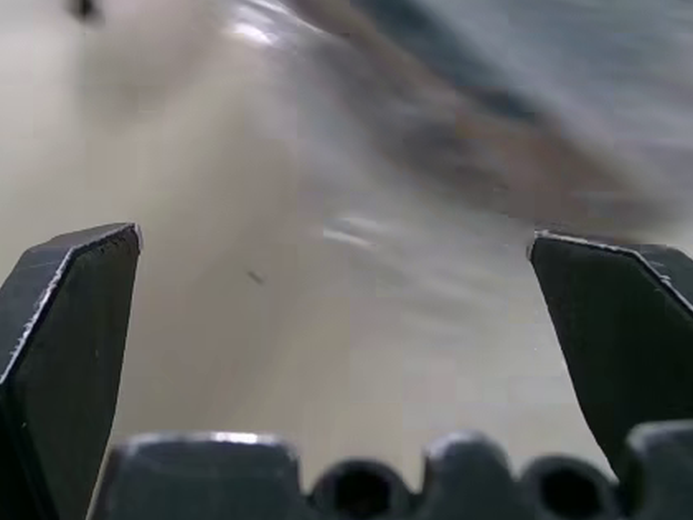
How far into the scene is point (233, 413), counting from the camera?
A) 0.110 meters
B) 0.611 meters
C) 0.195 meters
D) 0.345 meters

C) 0.195 meters

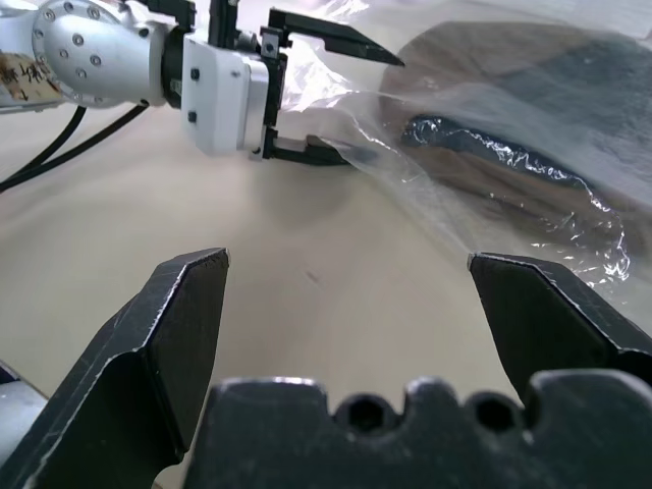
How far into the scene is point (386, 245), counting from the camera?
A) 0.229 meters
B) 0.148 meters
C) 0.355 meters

A) 0.229 meters

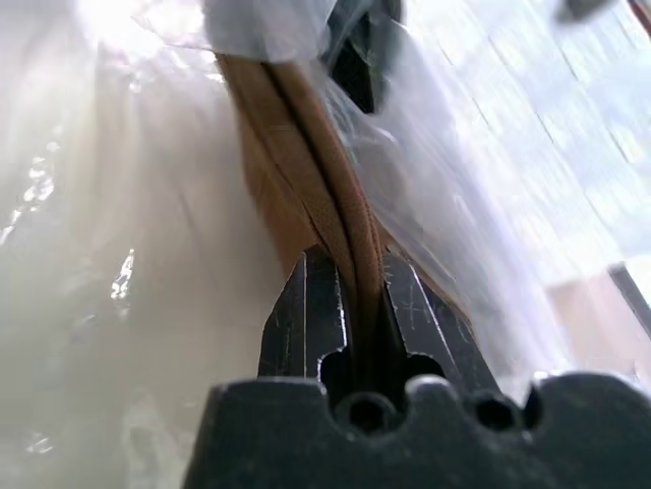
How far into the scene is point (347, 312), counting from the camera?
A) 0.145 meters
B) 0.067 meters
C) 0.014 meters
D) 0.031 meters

B) 0.067 meters

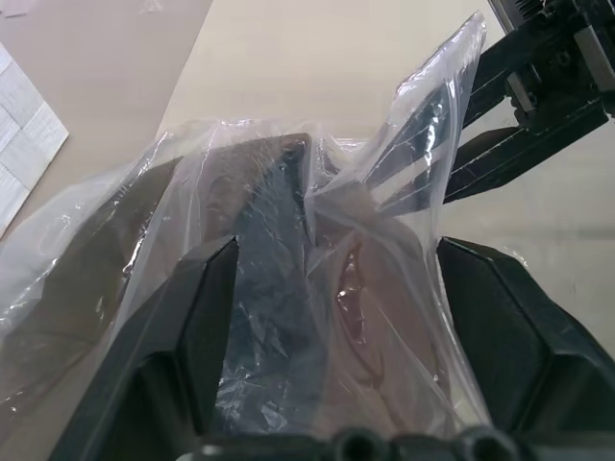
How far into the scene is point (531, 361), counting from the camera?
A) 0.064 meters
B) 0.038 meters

A) 0.064 meters

